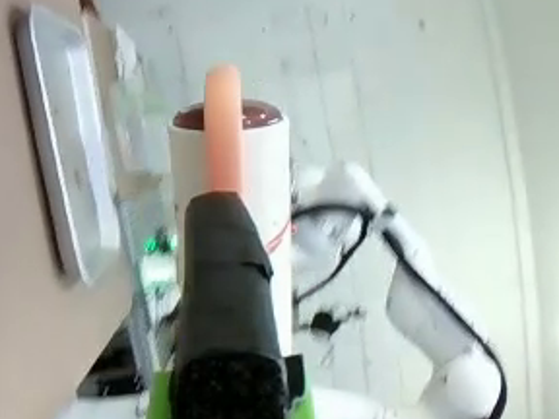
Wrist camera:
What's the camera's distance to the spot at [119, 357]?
The spot at [119, 357] appears at a camera distance of 2.194m.
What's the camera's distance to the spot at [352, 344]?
The spot at [352, 344] appears at a camera distance of 3.964m.
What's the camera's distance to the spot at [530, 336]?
The spot at [530, 336] appears at a camera distance of 3.961m.
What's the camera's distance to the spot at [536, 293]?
The spot at [536, 293] appears at a camera distance of 3.839m.
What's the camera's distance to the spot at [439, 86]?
The spot at [439, 86] appears at a camera distance of 3.843m.
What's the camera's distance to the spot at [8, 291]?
The spot at [8, 291] appears at a camera distance of 0.640m.
